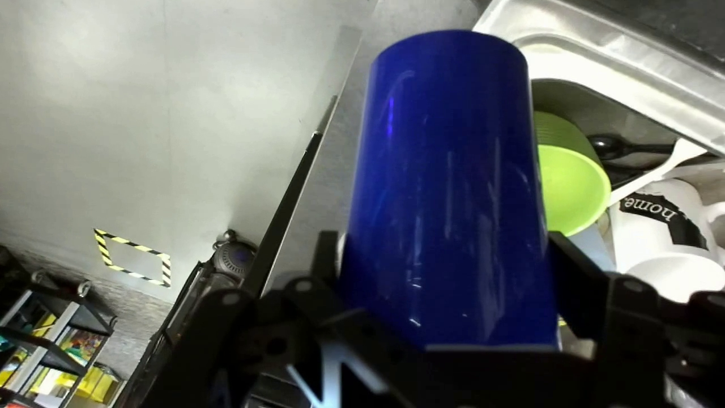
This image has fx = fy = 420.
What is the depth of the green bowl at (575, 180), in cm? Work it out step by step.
Physical span ≈ 10.7 cm
Edge pixels: (568, 121), (581, 230)
Span in pixels = √((581 - 568)² + (230 - 121)²) = 110 px
Depth = focal length · physical span / span in pixels = 420 · 10.7 / 110 = 40.9 cm
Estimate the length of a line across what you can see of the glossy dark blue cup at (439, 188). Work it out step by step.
Physical span ≈ 6.2 cm
Edge pixels: (353, 189), (540, 188)
Span in pixels = √((540 - 353)² + (189 - 188)²) = 187 px
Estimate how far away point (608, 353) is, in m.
0.085
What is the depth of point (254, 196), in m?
1.744
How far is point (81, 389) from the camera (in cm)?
354.5
